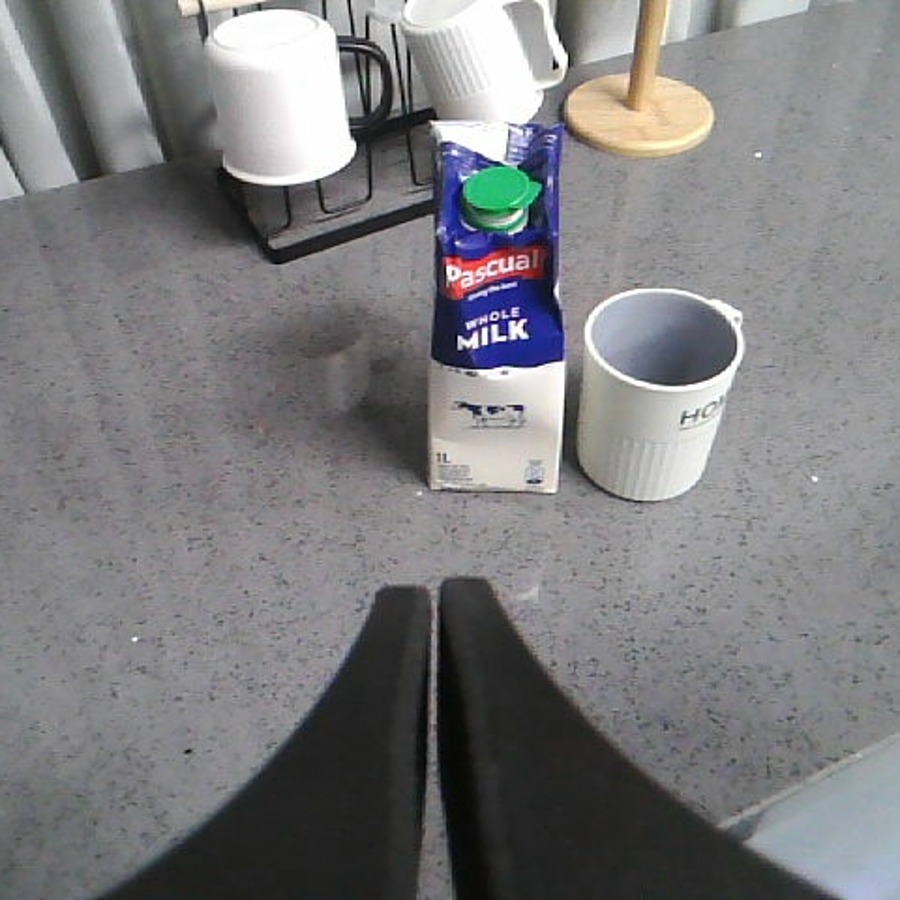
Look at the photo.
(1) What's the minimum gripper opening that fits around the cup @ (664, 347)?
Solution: 7 cm.
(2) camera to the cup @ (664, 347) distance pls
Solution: 54 cm.
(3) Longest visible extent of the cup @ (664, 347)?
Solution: 12 cm.
